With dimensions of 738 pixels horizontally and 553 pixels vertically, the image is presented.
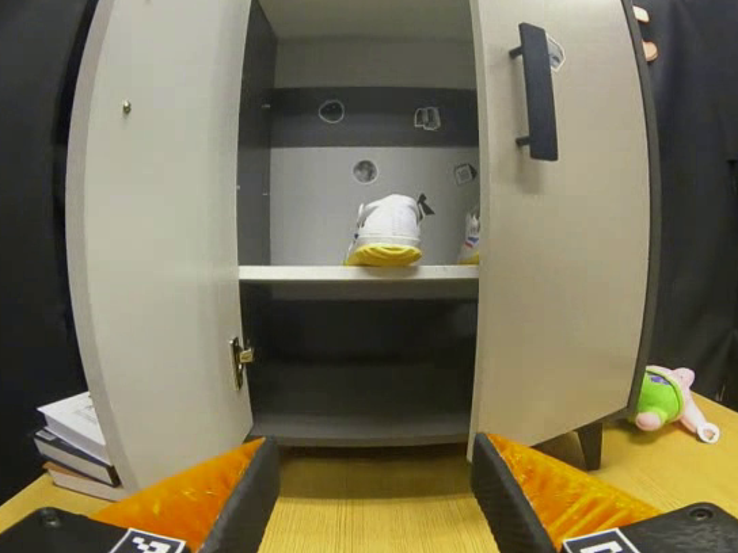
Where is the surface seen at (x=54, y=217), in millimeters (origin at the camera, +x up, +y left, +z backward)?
(146, 746, -823)

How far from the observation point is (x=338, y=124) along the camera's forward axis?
0.702 meters

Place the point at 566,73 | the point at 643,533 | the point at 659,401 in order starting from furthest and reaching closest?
1. the point at 659,401
2. the point at 566,73
3. the point at 643,533

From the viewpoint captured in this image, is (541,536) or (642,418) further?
(642,418)

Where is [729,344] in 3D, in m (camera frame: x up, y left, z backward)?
(-0.256, -1.083, -0.967)

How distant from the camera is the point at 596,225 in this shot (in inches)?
17.34

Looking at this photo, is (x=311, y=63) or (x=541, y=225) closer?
(x=541, y=225)

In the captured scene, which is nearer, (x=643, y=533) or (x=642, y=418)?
(x=643, y=533)

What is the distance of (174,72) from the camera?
0.278m

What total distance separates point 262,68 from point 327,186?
10.11 inches

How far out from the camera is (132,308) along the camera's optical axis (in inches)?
9.94

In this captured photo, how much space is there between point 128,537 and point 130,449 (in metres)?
0.201

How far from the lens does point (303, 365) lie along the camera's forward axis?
0.756 metres

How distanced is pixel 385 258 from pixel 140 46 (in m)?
0.316

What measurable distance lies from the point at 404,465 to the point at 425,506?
4.06 inches

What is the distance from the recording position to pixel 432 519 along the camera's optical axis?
467mm

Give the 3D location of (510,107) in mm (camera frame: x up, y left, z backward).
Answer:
(196, -144, -396)

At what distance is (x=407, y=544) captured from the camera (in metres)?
0.423

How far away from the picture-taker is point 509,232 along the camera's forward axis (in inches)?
16.78

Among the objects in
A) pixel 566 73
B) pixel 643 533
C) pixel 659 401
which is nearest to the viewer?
pixel 643 533

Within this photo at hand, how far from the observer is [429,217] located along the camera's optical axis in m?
0.762

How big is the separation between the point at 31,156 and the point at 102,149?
0.837 metres

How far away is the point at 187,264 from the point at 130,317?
113mm
